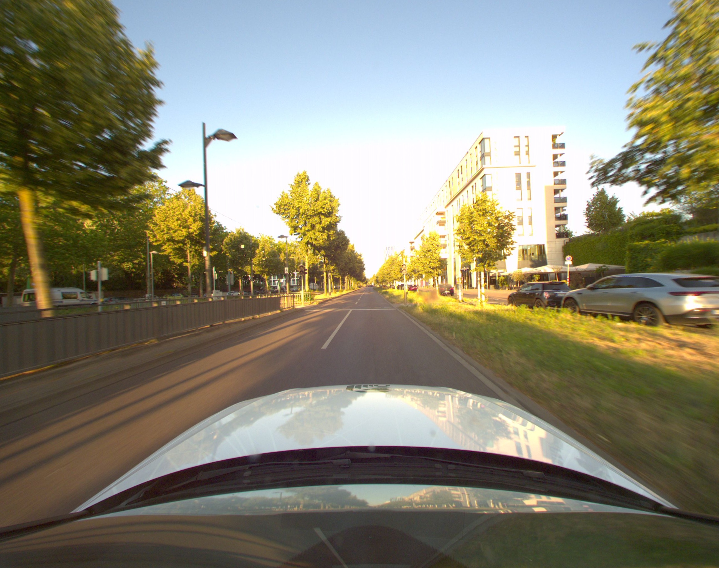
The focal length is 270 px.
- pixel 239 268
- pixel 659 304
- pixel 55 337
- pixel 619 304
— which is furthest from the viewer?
pixel 239 268

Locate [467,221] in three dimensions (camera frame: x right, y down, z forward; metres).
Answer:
(5.61, -3.26, 14.65)

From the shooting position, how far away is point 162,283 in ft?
184

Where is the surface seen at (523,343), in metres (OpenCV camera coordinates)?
(3.46, 1.32, 5.86)

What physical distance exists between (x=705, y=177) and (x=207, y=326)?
1179cm

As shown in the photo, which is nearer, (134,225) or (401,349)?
(401,349)

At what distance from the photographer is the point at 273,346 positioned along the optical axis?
6.74 metres

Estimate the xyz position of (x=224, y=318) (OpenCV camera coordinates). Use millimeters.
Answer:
(-4723, 1200, 9053)

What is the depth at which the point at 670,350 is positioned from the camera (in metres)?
4.89

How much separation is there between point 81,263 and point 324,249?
2252 cm

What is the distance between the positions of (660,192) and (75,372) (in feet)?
35.6

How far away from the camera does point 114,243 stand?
33912mm

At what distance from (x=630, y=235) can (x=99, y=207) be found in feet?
123

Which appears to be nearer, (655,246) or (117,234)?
(655,246)

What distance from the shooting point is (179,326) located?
6.92 meters

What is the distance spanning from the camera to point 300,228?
26.1m

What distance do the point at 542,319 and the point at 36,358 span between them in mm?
11135

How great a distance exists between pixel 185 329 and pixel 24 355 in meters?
3.35

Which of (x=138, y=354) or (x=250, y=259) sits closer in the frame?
(x=138, y=354)

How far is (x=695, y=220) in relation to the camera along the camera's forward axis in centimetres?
2163

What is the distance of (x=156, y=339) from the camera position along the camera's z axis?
20.2 feet

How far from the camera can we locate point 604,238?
35.3 metres

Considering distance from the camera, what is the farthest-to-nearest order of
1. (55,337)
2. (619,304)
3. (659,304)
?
1. (619,304)
2. (659,304)
3. (55,337)
